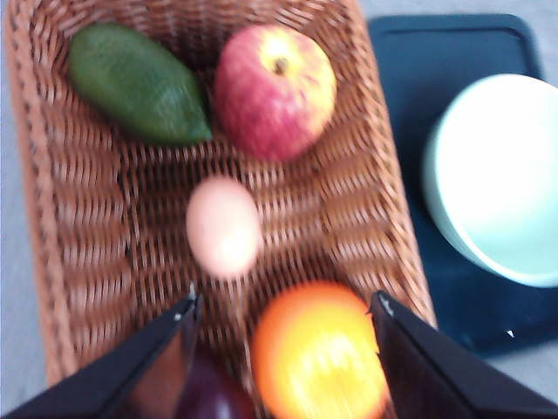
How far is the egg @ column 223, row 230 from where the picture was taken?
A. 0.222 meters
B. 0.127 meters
A. 0.222 meters
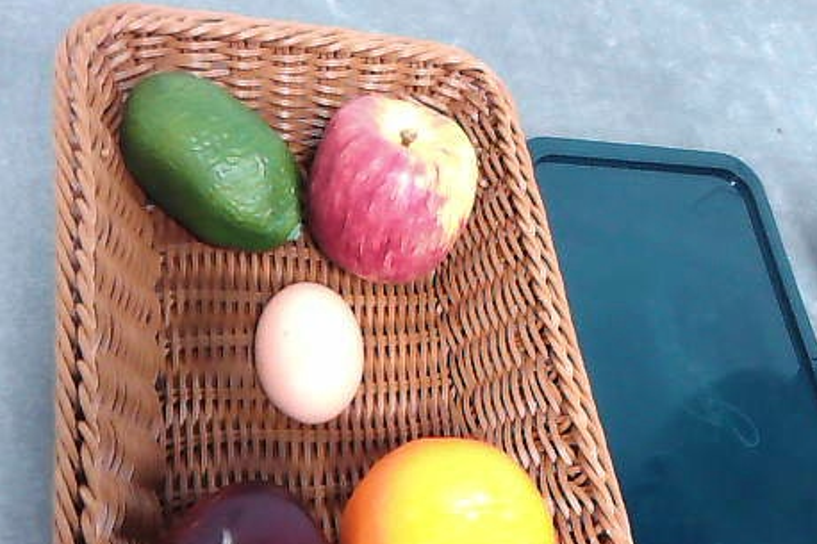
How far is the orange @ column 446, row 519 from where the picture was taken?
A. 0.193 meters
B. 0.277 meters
B. 0.277 meters
